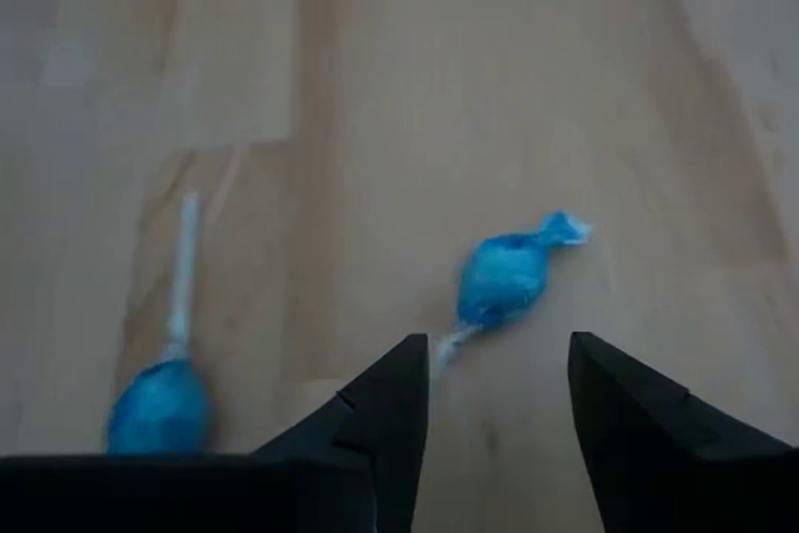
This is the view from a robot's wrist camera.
Prompt: Sideways and up-down adjustment to point the claw at the crinkled blue wrapper at pixel (502, 287)?
Response: 0.4 cm to the right / 0.9 cm up

Prompt: how much left or right till im lined up with the small blue lollipop at pixel (160, 419)
Response: 7.4 cm to the left

Prompt: Along the hand's up/down axis, how far is the small blue lollipop at pixel (160, 419) from the gripper's pointing line?
Response: 1.4 cm down

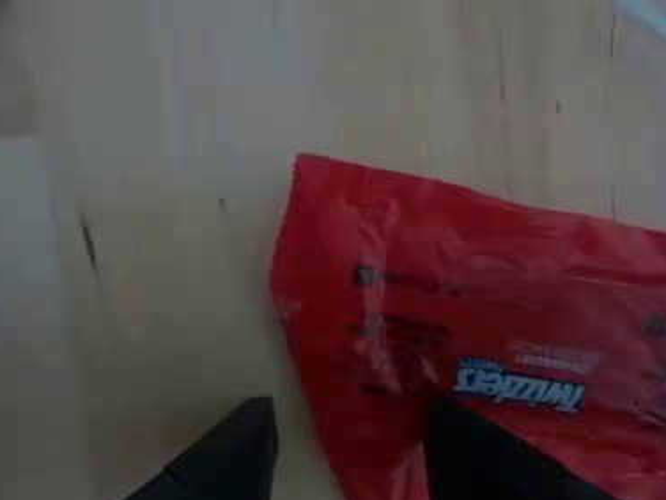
Prompt: Sideways and up-down adjustment to point the claw at the packet at pixel (617, 335)?
Response: 4.7 cm to the right / 2.0 cm up

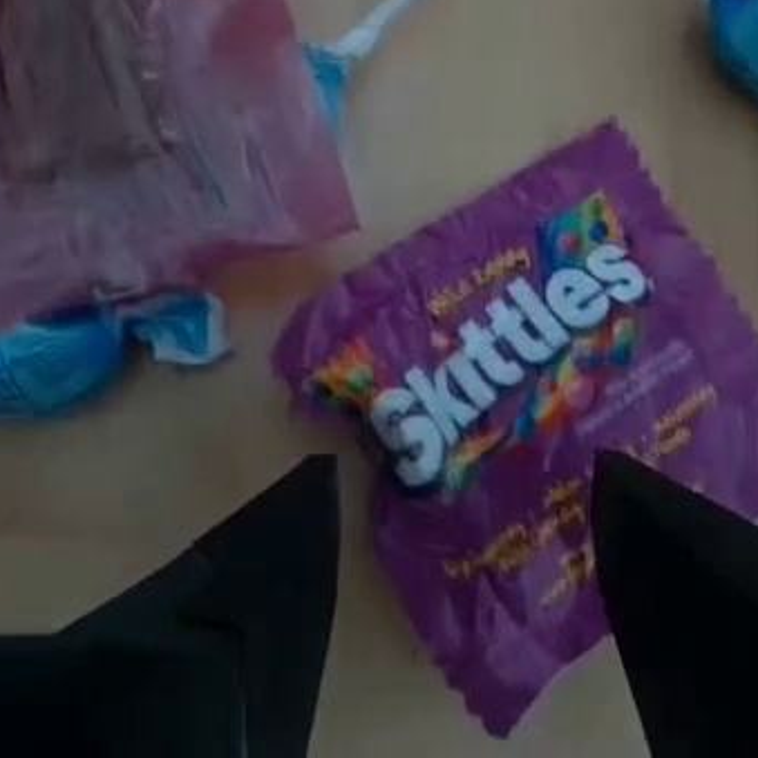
Prompt: Sideways and up-down adjustment to point the claw at the purple packet at pixel (535, 340)?
Response: 1.4 cm to the right / 1.7 cm up

